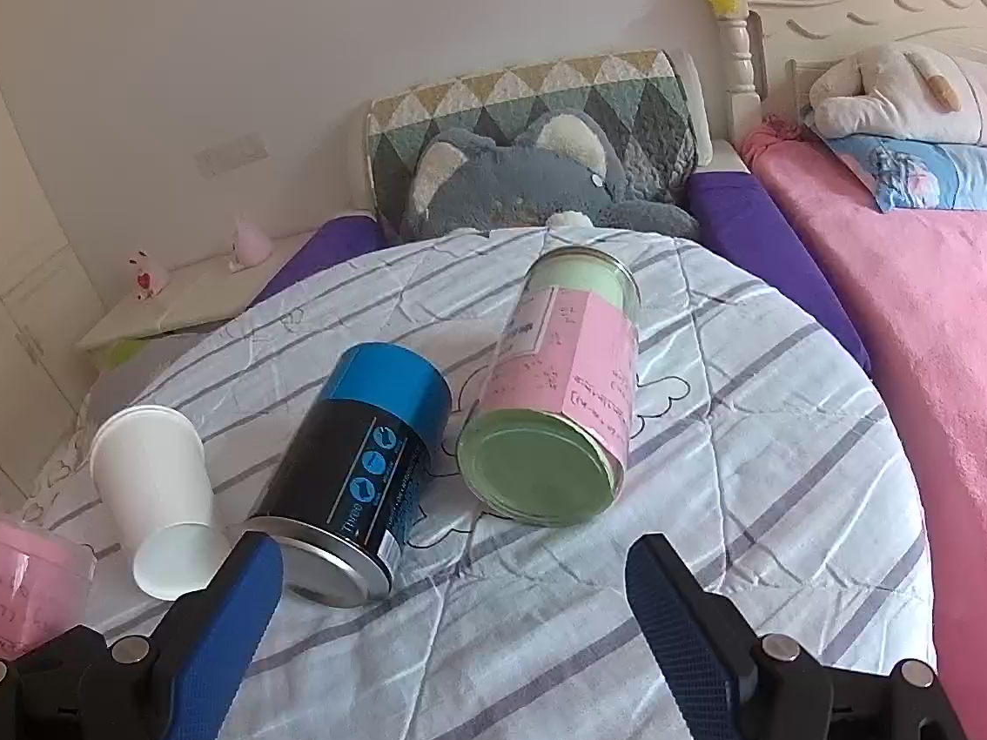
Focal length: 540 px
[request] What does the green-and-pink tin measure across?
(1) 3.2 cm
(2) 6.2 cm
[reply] (2) 6.2 cm
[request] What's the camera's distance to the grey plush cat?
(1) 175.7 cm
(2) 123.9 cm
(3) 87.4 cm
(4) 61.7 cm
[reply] (3) 87.4 cm
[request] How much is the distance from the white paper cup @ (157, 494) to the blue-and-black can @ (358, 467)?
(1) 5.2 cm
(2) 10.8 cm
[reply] (2) 10.8 cm
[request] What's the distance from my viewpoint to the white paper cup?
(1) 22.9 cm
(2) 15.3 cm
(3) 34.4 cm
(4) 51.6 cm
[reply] (1) 22.9 cm
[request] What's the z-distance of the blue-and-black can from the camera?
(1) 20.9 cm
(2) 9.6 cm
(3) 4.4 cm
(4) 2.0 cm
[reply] (1) 20.9 cm
